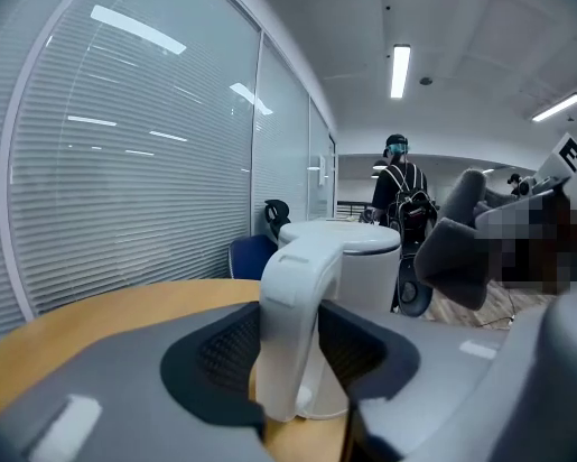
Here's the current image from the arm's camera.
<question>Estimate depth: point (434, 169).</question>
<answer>roughly 3.62 metres</answer>
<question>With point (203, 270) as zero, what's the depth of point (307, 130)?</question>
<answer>roughly 1.10 metres</answer>
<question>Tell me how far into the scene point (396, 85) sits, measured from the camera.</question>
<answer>roughly 1.85 metres</answer>
